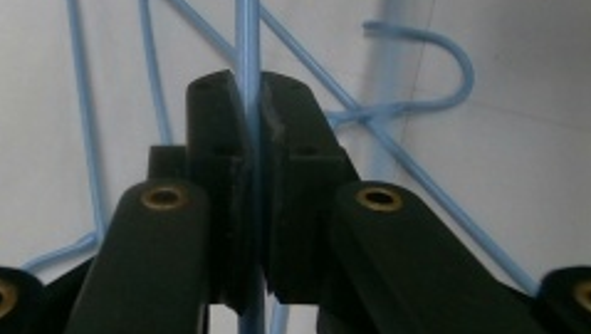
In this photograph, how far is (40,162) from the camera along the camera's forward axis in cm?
25.3

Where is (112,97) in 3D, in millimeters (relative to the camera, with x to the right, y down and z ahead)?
(-97, -37, 273)

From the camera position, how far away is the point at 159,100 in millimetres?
273

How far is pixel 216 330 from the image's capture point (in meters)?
0.23

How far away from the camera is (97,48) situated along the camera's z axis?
0.29 m

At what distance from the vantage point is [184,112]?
272 millimetres

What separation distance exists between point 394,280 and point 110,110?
0.23m

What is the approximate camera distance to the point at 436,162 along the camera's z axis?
10.55 inches

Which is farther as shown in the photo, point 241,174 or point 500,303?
point 241,174

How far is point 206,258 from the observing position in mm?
69

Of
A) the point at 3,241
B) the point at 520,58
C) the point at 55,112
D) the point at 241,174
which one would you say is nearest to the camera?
the point at 241,174

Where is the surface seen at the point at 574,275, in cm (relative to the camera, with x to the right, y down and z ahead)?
(3.4, 1.4, 7.3)

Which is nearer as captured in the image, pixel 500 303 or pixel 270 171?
pixel 500 303

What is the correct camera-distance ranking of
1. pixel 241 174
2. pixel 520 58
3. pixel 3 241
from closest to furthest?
1. pixel 241 174
2. pixel 3 241
3. pixel 520 58

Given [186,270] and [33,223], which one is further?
[33,223]

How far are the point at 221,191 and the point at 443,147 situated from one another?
20.2 cm

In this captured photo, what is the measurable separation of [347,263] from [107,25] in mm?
262

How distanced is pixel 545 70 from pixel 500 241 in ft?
0.32

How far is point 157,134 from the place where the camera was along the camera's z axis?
26.5 centimetres

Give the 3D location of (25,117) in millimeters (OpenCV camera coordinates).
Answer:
(-142, -26, 264)

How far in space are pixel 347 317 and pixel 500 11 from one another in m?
0.27

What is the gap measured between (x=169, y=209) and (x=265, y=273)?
26 millimetres

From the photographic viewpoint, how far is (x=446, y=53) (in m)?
0.30
